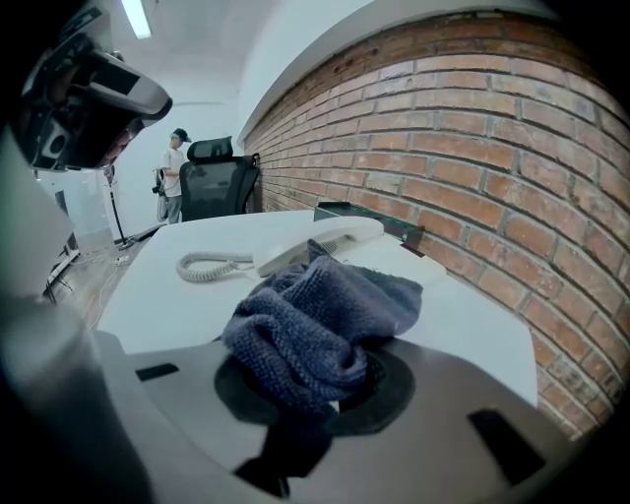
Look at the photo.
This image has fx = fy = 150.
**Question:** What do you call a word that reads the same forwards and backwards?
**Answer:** It is called a palindrome.

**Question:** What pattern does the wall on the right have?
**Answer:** It has rows of staggered bricks separated by lines of mortar.

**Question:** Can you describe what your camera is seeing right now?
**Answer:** I see a bunched dark blue cloth at my gripper above a white table with a corded telephone, with a brick wall to the right and an office chair and a person in a cap in the background.

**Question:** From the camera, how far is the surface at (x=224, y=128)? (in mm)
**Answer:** 1813

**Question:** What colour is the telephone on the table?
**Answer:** The telephone is white.

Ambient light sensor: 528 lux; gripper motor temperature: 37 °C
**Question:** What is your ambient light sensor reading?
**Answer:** 528 lux.

